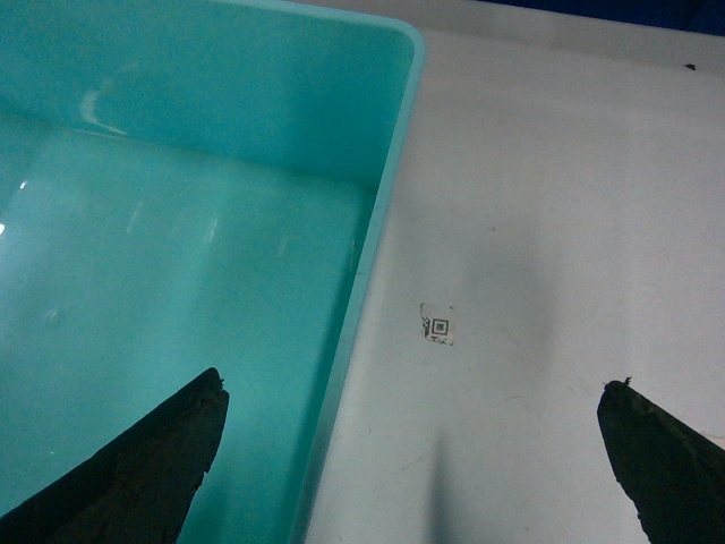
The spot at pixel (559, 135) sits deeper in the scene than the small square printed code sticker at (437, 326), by 4.0 centimeters.
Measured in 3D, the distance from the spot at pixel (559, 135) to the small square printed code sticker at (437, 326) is 13.7 centimeters.
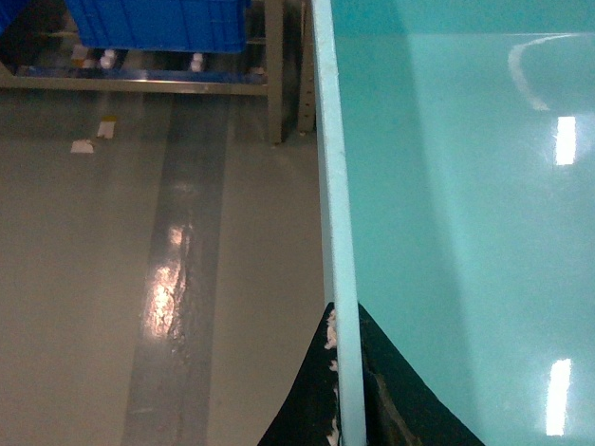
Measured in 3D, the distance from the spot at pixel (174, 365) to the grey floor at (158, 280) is 22.3 centimeters.
